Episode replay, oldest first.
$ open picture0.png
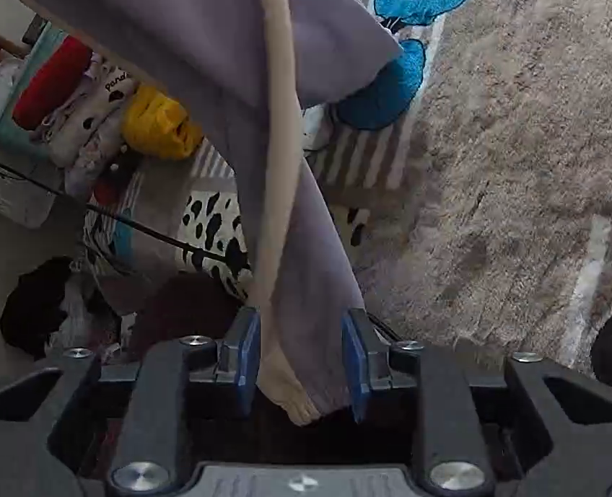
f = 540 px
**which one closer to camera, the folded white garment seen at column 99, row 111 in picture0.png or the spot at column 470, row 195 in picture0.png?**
I'd say the spot at column 470, row 195 in picture0.png.

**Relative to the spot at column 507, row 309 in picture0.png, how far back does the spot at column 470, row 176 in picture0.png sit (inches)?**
That's about 1.9 inches.

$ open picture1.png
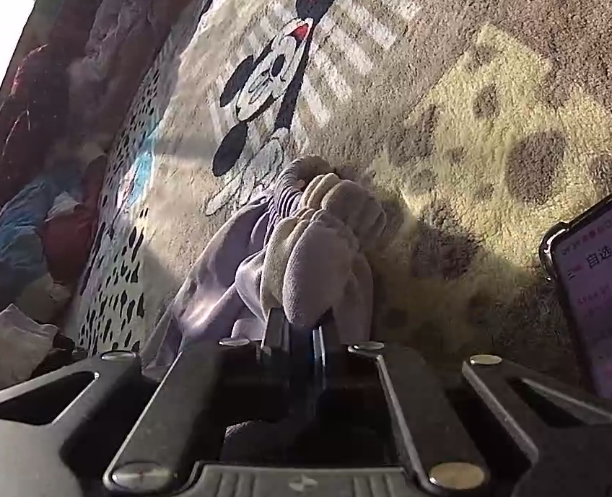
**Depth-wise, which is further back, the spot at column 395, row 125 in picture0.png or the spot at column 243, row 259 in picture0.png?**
The spot at column 243, row 259 in picture0.png is the more distant one.

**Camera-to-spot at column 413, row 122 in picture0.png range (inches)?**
Around 15.4 inches.

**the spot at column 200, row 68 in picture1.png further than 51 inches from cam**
no

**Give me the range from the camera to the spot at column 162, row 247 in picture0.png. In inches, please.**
Roughly 25.5 inches from the viewpoint.

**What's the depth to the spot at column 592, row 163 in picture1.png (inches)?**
Close to 6.5 inches.

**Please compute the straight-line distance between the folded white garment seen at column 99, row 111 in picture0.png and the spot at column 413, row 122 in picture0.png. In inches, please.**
About 22.3 inches.

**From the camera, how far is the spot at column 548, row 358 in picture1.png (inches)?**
6.2 inches or so.

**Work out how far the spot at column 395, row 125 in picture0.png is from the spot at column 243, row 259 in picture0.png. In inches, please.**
About 7.5 inches apart.

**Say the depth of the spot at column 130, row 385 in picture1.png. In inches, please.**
3.2 inches, roughly.

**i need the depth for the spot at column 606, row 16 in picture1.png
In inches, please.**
I'd estimate 6.8 inches.

